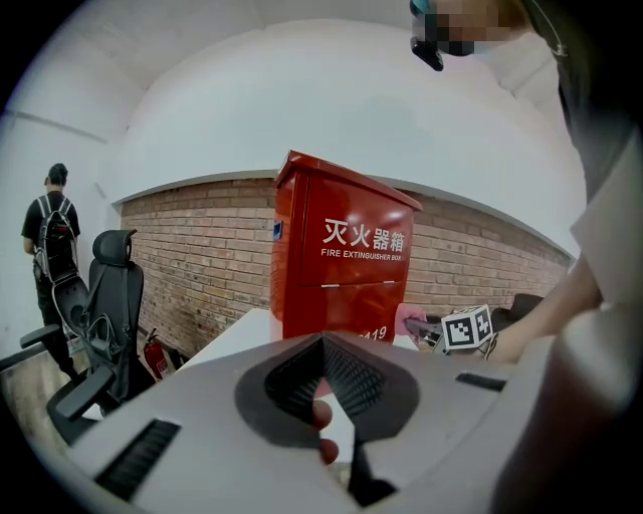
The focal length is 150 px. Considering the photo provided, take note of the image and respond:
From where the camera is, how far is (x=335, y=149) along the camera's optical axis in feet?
1.792

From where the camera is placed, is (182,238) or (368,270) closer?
(368,270)

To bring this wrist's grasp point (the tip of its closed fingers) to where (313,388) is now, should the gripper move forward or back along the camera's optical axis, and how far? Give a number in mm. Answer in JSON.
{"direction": "back", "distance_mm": 21}

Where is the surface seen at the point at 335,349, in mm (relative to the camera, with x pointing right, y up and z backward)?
(10, -61, -91)

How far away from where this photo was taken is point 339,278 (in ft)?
0.933

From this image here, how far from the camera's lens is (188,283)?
83.1 cm

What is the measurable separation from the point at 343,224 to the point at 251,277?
67.5 cm

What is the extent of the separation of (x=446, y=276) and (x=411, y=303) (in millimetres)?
252

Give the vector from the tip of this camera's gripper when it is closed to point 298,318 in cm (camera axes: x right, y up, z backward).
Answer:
(-4.7, -5.5, -14.9)

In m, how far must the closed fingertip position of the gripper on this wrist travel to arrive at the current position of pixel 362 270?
0.213

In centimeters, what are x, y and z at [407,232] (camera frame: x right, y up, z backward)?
(22.2, 6.6, -35.5)

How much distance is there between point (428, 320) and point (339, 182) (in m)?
0.391

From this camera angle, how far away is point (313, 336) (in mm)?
104

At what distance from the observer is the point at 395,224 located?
1.086 feet

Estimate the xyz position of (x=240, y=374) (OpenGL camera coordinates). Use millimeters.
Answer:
(-37, -54, -55)

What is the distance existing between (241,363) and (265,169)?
0.707 meters

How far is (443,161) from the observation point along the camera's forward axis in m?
0.504

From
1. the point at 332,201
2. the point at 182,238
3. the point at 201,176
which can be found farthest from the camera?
the point at 182,238

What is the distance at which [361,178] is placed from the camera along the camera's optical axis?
10.48 inches

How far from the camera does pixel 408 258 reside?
14.69 inches

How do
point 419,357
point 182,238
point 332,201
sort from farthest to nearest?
point 182,238, point 332,201, point 419,357

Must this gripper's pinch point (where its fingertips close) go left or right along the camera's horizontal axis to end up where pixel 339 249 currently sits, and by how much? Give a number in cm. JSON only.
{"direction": "right", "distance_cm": 2.6}

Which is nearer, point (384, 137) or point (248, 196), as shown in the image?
point (384, 137)

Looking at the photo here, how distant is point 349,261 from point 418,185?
1.778 feet

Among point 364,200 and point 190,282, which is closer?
point 364,200

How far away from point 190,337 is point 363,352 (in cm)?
143.4

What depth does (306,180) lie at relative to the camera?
0.234 metres
